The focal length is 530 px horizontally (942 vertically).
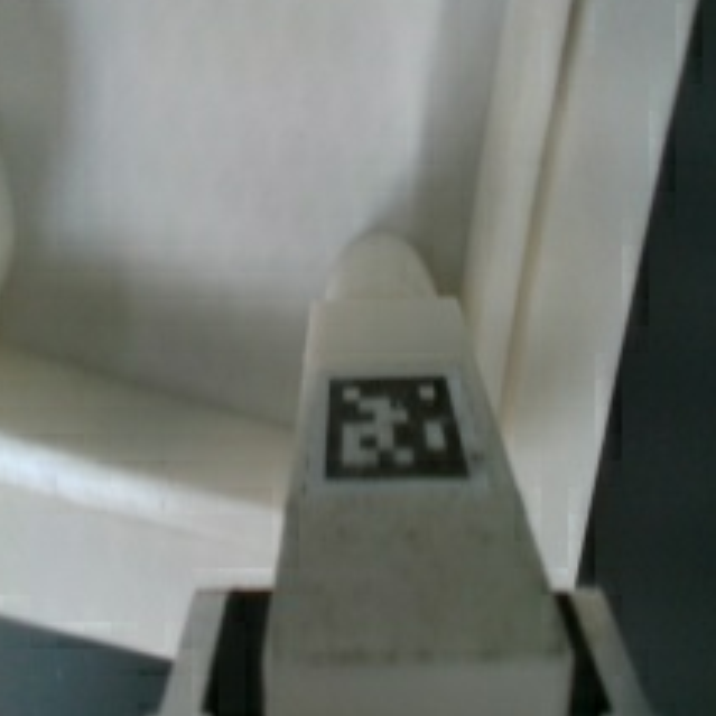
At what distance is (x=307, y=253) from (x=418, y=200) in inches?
1.19

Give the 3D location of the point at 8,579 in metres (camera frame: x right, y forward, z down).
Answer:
(-0.087, 0.132, 0.031)

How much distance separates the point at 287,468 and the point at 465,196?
0.200ft

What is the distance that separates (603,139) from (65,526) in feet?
0.43

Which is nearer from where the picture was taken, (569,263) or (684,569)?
(569,263)

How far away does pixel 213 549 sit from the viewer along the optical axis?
0.13 metres

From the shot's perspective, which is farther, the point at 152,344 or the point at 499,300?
the point at 152,344

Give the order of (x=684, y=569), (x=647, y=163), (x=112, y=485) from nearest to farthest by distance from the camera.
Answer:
(x=647, y=163)
(x=112, y=485)
(x=684, y=569)

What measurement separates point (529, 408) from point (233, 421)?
78 mm

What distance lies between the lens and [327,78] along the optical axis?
0.13m

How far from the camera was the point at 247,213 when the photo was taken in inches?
5.47

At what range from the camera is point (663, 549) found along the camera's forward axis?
15.6 cm

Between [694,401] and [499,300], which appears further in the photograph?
[694,401]

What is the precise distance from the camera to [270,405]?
0.488 feet

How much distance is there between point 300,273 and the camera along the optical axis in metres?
0.14

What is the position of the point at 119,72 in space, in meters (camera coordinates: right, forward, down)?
(-0.060, 0.133, -0.040)

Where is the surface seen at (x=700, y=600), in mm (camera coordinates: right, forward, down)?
(102, 159, 41)

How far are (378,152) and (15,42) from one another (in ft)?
0.30

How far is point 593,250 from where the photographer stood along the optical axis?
0.11 metres

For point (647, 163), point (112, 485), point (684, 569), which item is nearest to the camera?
point (647, 163)

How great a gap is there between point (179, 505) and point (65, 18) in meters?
0.07

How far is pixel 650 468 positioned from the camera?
0.496 feet

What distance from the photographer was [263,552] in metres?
0.13
